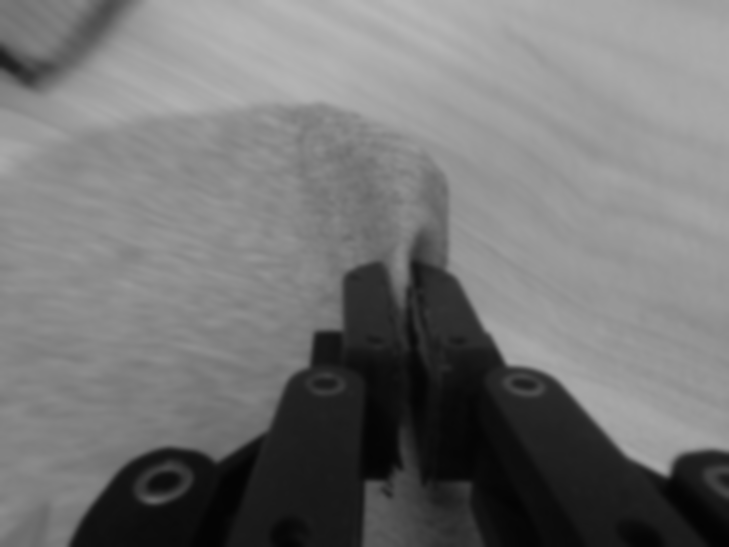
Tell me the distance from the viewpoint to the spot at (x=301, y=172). about 14.4 cm
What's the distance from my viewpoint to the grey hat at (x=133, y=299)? about 12.8 cm
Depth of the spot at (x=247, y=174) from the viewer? about 14.4 cm
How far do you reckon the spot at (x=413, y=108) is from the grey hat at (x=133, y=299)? about 10.2 cm
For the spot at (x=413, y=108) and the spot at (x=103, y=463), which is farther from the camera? the spot at (x=413, y=108)
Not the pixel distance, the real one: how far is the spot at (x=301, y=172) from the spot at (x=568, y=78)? about 9.2 cm
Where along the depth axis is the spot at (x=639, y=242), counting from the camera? about 14.1 cm
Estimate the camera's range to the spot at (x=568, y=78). about 16.0 cm
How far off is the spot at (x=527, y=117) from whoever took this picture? about 15.6 cm
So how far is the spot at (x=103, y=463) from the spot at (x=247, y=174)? about 8.3 cm
